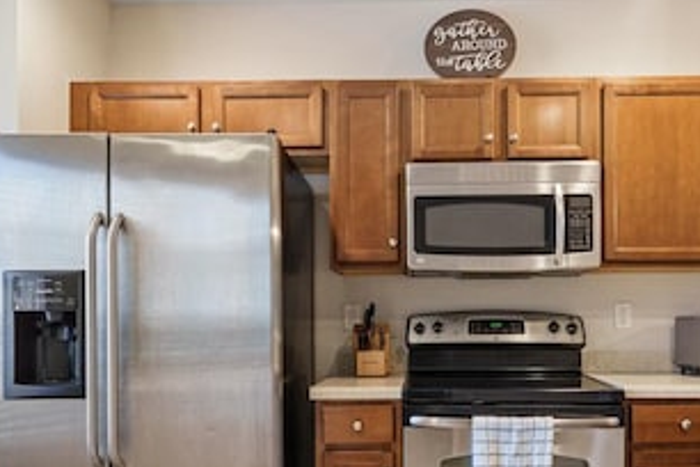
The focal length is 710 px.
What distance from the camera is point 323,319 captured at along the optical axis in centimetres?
322

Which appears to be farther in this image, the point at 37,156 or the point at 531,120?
the point at 531,120

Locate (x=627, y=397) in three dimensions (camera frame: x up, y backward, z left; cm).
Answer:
(-59, -241, -100)

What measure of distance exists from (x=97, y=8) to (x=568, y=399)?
8.47 ft

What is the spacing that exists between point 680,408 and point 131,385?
6.15 ft

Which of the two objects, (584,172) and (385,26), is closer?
(584,172)

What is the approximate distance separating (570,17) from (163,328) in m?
2.23

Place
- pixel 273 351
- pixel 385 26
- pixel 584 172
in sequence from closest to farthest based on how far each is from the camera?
1. pixel 273 351
2. pixel 584 172
3. pixel 385 26

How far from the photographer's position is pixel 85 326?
2299mm

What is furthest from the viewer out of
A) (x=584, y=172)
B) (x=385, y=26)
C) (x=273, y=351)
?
(x=385, y=26)

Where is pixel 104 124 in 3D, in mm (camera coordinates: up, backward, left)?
(430, -3071, 991)

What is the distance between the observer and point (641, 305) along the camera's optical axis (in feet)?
10.1

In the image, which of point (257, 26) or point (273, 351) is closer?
point (273, 351)

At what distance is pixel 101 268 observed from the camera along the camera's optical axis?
7.54 feet

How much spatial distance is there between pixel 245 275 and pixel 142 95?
1.17 meters

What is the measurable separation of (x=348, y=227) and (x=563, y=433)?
1.17 meters

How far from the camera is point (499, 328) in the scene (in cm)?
295

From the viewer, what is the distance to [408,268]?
2.86 meters

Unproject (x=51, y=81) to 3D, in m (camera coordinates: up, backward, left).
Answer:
(0.57, -2.93, 1.14)

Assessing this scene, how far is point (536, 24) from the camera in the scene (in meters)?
3.24

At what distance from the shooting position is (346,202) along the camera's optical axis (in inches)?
115

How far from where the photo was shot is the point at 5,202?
7.86 feet

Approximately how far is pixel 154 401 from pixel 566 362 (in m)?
1.68
